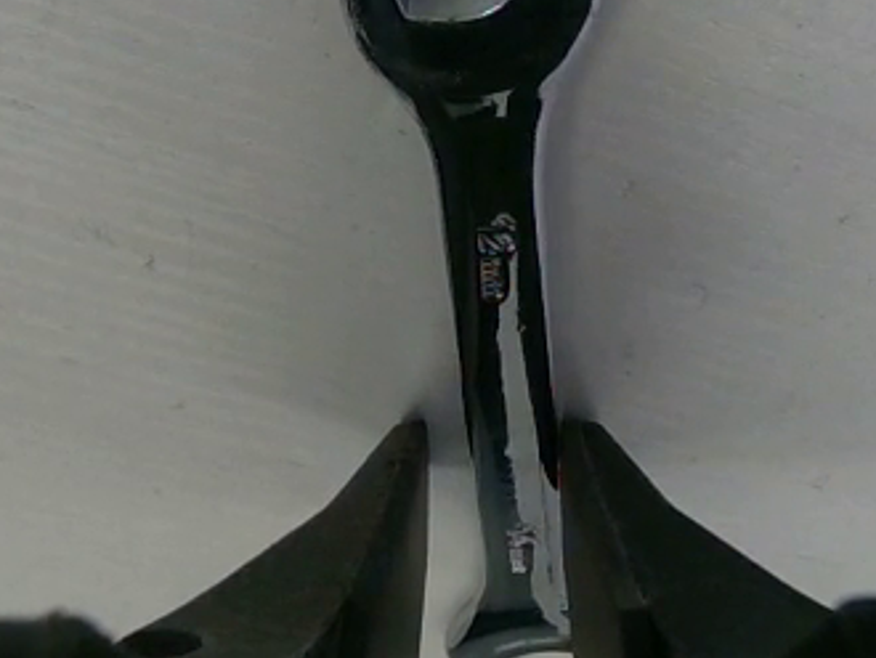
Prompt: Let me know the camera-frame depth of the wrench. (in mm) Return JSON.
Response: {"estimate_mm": 103}

